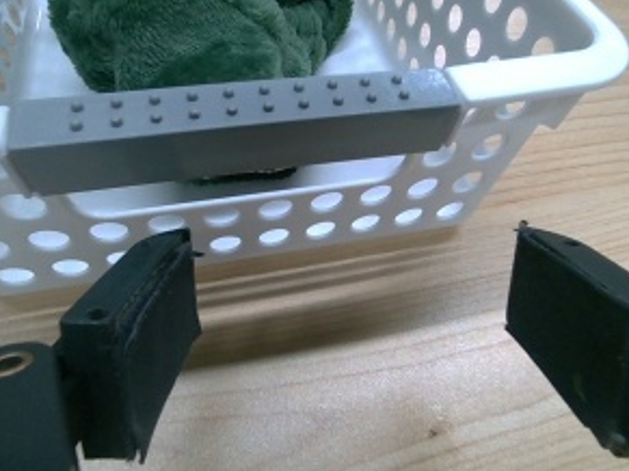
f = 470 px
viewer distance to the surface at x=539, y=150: 19 centimetres
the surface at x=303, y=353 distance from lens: 14 centimetres
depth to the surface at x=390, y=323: 14 centimetres
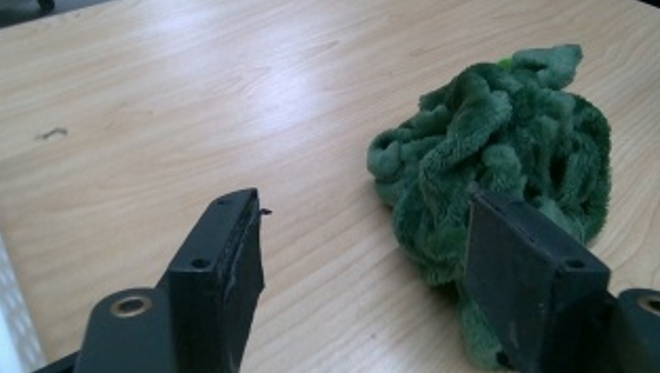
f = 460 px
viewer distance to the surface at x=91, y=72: 35 centimetres
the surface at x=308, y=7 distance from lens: 44 centimetres
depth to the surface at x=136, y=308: 7 centimetres
